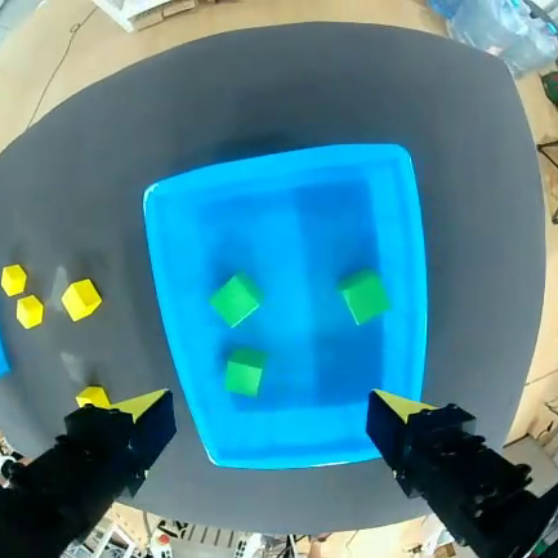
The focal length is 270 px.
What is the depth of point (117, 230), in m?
0.231
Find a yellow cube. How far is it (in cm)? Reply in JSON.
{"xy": [81, 298], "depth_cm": 22.4}
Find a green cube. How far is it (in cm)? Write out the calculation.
Location: (365, 295)
Endpoints: (347, 304), (383, 286)
Size in pixels = sqrt((383 - 347)^2 + (304 - 286)^2) = 40 px
Real size ≈ 2.9 cm
Depth = focal length * real size / size in pixels = 270 * 2.9 / 40 = 19.6 cm
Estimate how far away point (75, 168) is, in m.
0.217
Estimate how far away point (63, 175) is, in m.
0.219
